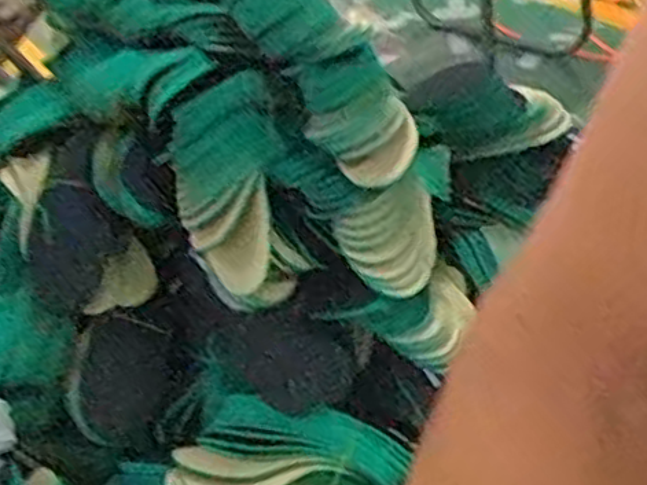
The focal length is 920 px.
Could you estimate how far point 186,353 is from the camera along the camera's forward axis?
945mm

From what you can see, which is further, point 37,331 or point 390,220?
point 37,331

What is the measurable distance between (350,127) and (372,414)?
30.3 centimetres

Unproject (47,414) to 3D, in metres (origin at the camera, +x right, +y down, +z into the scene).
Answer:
(-0.288, 0.179, 0.940)

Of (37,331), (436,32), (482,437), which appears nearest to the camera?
(482,437)

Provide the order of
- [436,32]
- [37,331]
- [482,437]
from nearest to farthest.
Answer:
[482,437] < [37,331] < [436,32]

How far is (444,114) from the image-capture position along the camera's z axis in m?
1.072

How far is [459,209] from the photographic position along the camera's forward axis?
3.521 ft

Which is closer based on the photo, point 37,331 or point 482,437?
point 482,437

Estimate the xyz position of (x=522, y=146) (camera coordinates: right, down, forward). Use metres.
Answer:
(0.236, -0.114, 1.103)

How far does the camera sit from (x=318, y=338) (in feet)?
3.060

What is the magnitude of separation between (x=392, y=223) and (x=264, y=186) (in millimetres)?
131

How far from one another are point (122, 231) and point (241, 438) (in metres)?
0.249

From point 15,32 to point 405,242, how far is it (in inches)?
36.80

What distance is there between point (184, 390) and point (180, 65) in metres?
0.334

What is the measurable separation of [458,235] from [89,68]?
18.03 inches

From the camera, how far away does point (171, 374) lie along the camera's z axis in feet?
3.109

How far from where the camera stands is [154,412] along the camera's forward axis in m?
0.954

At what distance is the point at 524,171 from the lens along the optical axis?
111.8 cm

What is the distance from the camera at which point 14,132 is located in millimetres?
1063

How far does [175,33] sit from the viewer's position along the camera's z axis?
915 millimetres

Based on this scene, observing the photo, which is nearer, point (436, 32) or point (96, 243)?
point (96, 243)

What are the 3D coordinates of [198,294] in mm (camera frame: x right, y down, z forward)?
(-132, 55, 961)
